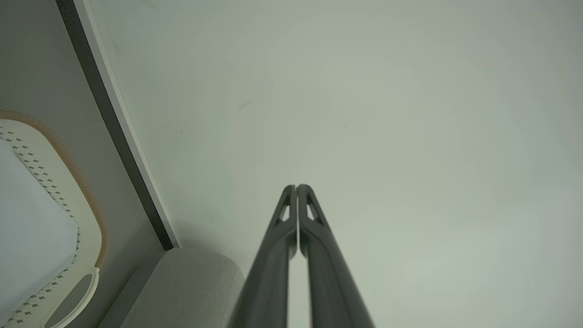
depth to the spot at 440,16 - 16.9 in.
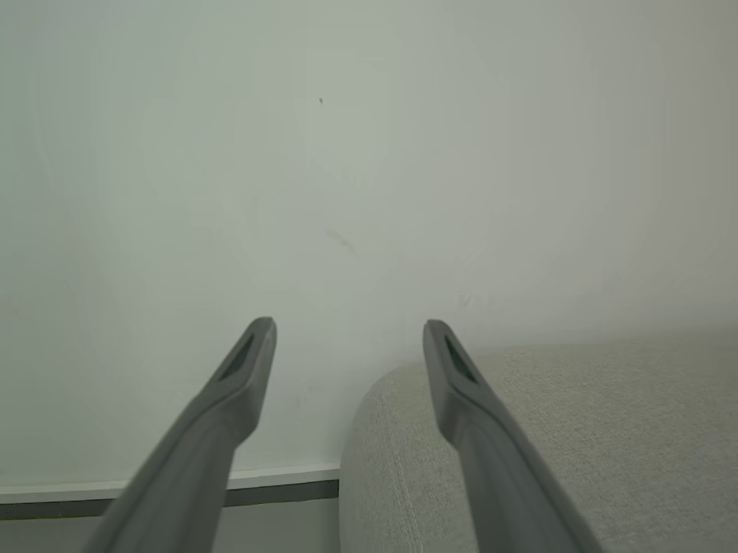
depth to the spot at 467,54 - 16.9 in.
